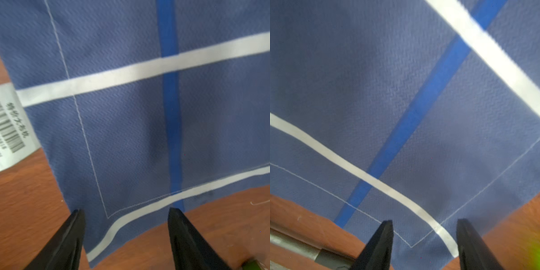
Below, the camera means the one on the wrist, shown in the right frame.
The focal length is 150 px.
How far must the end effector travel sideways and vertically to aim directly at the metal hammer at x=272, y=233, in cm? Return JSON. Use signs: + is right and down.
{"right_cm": -16.0, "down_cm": 6.6}
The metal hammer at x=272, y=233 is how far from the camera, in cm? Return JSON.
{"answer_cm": 15.5}
